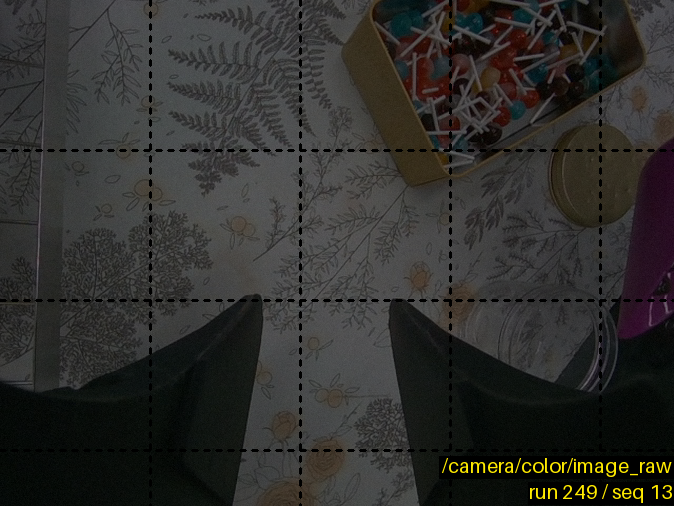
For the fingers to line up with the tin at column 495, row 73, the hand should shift 12 centimetres right.
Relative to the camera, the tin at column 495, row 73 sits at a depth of 29 centimetres.
